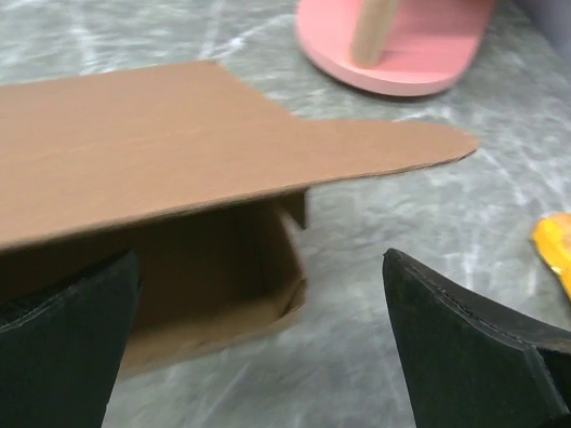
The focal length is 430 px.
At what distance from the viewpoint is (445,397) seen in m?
0.10

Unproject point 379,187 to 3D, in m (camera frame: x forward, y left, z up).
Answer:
(0.340, -0.074, 0.021)

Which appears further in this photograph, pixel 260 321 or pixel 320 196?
pixel 320 196

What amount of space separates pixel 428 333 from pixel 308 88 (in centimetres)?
32.7

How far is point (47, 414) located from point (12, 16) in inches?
17.71

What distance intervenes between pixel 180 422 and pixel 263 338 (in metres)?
0.07

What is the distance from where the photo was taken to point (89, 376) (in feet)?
0.36

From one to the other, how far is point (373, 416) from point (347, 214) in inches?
5.47

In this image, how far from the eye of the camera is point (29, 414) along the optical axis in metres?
0.08

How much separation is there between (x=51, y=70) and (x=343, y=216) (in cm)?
28.7

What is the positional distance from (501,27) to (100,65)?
17.77 inches

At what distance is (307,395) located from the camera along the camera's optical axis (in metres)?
0.24

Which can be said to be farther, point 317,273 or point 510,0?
point 510,0

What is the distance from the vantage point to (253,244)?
0.936ft

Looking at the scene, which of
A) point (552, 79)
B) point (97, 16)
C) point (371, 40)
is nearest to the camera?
point (371, 40)

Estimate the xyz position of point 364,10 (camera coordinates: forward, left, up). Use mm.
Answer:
(339, -64, 163)

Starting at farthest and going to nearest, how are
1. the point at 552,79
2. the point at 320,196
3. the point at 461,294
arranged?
the point at 552,79, the point at 320,196, the point at 461,294

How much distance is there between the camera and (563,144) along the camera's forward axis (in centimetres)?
39.8

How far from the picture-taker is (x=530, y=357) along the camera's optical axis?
0.212 feet

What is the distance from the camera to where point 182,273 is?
27.6cm

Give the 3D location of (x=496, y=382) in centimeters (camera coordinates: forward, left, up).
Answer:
(7.4, -3.7, -2.9)

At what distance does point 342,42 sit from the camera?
39.5 centimetres

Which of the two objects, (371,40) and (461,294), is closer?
(461,294)
